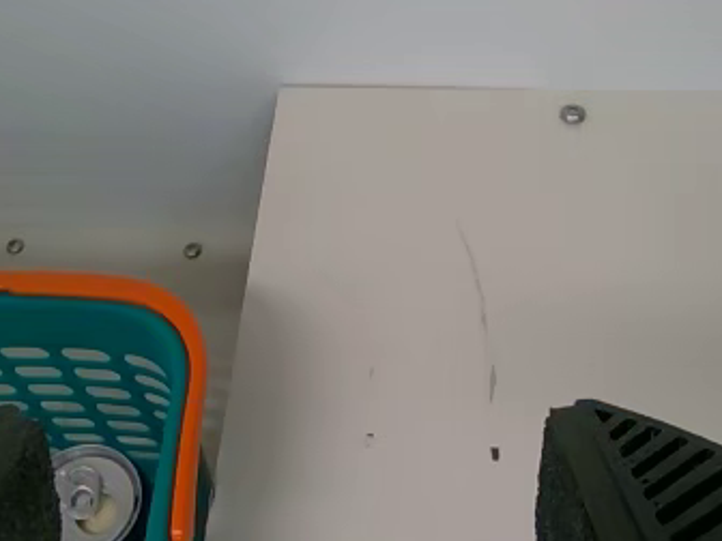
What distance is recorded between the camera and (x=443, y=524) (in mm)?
360

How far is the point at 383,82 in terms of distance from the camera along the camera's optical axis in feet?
1.62

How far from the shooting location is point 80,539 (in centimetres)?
35.0

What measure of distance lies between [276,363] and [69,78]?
0.756ft

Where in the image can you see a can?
(97, 501)

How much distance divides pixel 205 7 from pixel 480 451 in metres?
0.27

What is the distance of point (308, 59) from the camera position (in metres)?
0.48

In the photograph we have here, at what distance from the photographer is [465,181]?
45.9cm

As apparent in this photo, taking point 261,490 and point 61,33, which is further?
point 61,33

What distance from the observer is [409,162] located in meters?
0.47

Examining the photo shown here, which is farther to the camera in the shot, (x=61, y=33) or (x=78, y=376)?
(x=61, y=33)

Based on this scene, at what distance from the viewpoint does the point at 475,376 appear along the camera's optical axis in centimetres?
39.7

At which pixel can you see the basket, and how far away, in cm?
[185, 432], 31.8 cm

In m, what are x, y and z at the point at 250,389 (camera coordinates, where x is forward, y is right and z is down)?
(0.401, -0.053, 0.058)

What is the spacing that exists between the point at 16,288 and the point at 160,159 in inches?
7.62

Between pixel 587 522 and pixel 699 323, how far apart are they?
0.34 metres

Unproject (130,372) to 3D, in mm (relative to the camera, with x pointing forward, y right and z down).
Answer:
(425, -118, 53)

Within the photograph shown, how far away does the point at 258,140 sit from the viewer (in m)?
0.54

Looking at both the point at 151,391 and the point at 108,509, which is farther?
the point at 151,391
